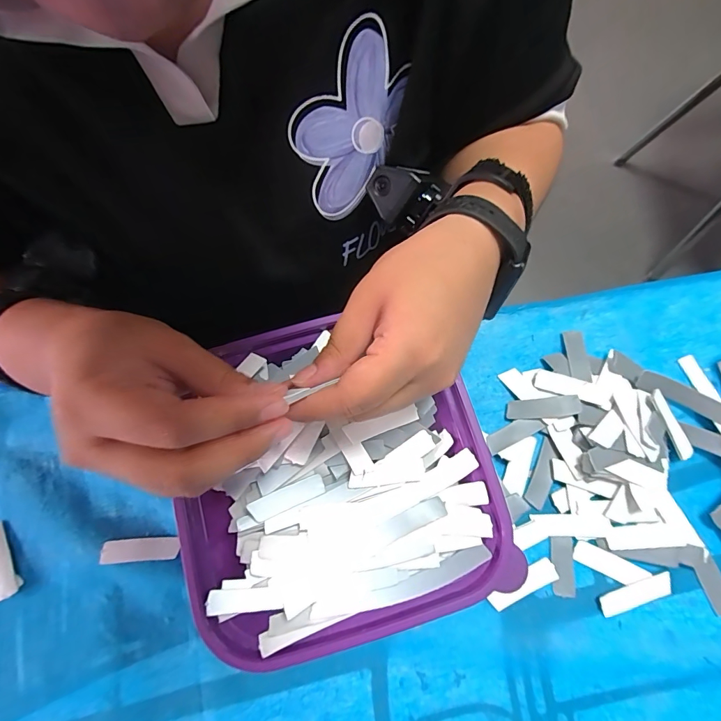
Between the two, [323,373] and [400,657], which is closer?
[323,373]

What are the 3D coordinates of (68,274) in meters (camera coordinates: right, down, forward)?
(-0.176, -0.052, 0.236)

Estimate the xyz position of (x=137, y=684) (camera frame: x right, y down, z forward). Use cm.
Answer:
(-13.5, 19.6, 23.6)

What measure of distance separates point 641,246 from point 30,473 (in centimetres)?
152.9

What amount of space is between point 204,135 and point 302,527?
0.231 meters

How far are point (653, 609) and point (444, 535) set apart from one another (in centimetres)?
15.0

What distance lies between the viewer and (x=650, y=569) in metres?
0.251

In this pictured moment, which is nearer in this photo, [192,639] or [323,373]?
[323,373]

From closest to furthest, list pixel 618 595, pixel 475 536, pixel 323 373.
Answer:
1. pixel 323 373
2. pixel 475 536
3. pixel 618 595

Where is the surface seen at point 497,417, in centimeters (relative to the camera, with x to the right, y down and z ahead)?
(9.9, 4.1, 28.2)

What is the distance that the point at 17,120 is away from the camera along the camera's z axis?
0.615 feet

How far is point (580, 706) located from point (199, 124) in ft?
1.332

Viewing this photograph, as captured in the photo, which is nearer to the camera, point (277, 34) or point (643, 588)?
point (277, 34)

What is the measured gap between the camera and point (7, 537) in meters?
0.256

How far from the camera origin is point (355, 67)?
211 mm

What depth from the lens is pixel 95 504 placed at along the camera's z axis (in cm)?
26.2

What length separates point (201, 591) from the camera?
8.42 inches

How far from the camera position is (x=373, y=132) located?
0.768 feet

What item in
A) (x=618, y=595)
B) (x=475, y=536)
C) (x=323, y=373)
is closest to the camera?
(x=323, y=373)

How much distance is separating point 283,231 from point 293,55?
0.308ft

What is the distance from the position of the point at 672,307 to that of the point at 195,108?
1.163 feet

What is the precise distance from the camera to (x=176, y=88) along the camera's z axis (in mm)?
200

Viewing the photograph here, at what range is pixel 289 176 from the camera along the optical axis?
24.0 cm
